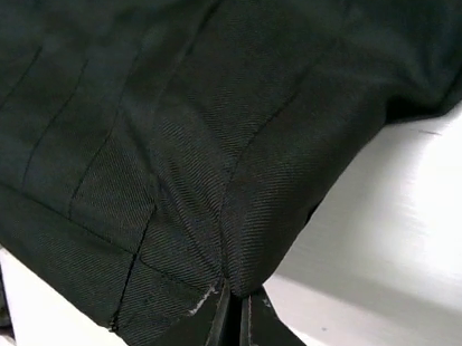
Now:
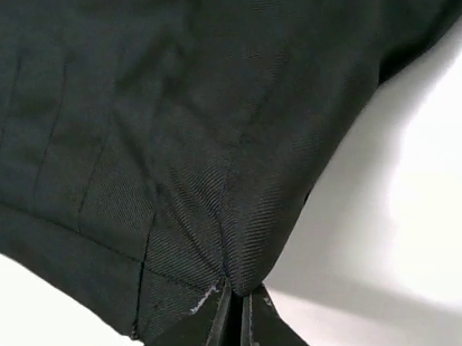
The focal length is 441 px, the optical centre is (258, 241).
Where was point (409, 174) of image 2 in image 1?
out of view
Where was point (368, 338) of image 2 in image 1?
out of view
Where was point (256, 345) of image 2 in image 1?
on the gripper
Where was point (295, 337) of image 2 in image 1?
on the gripper
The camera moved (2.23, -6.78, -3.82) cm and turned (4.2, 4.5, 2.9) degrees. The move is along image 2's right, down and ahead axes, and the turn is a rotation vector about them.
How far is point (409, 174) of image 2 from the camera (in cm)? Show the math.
In image 1: out of view, so can't triangulate
Depth by eye ≈ 19.1 cm
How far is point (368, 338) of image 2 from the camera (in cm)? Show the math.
In image 1: out of view, so can't triangulate
Depth by eye ≈ 22.1 cm
